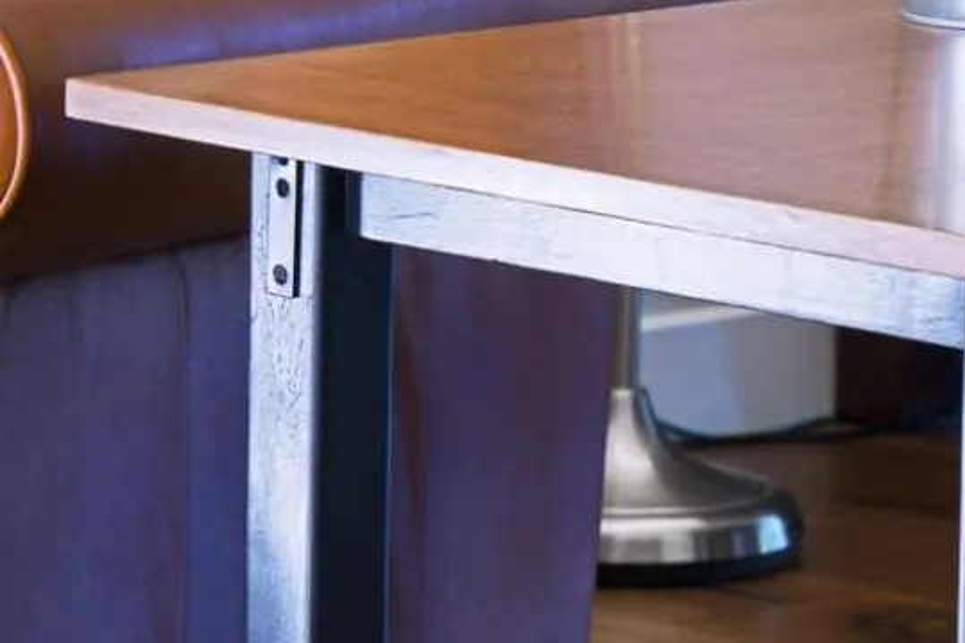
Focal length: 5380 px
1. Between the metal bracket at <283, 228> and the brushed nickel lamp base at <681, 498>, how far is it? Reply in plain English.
Approximately 1.7 meters.
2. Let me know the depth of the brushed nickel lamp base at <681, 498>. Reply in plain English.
The depth is 4.2 meters.
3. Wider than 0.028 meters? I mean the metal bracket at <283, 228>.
No.
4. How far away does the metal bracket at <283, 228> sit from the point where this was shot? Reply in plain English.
Estimated at 2.5 meters.
